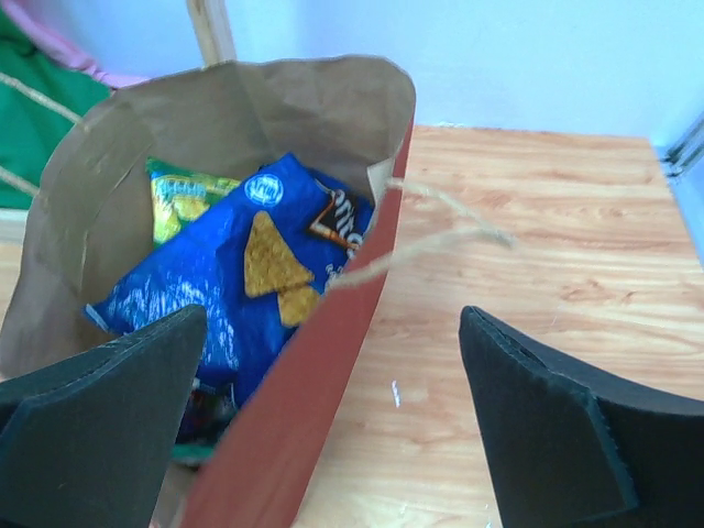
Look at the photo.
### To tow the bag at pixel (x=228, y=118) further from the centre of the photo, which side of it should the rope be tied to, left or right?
left

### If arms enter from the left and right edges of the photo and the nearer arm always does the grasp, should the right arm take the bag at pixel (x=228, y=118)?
no

